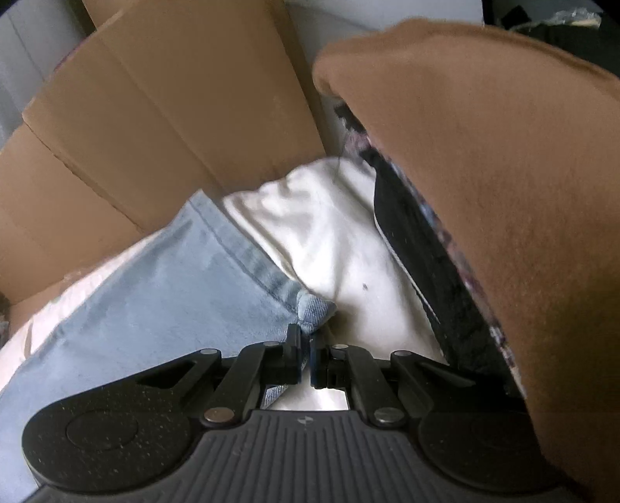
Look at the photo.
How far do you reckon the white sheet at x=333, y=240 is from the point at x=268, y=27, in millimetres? approx 158 mm
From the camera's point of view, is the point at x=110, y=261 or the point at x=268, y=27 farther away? Farther: the point at x=110, y=261
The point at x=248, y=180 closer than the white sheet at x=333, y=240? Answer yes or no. no
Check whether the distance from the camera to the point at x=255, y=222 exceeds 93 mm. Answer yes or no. yes
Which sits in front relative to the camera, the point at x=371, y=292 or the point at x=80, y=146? The point at x=371, y=292 is the nearer one.
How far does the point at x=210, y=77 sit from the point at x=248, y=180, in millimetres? Roughly 109 mm.
